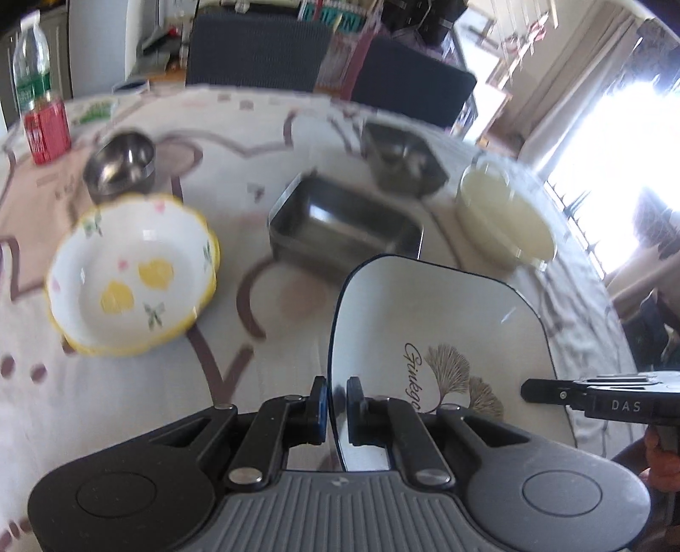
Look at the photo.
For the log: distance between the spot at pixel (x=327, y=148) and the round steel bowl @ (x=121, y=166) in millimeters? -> The distance from the spot at pixel (x=327, y=148) to the round steel bowl @ (x=121, y=166) is 279 mm.
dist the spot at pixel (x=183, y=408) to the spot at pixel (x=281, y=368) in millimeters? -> The direct distance between the spot at pixel (x=183, y=408) and the spot at pixel (x=281, y=368) works out to 82 mm.
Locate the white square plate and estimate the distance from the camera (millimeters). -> (x=438, y=323), 206 mm
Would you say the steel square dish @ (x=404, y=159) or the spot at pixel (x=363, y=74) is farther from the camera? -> As for the steel square dish @ (x=404, y=159) and the spot at pixel (x=363, y=74), the farther away is the spot at pixel (x=363, y=74).
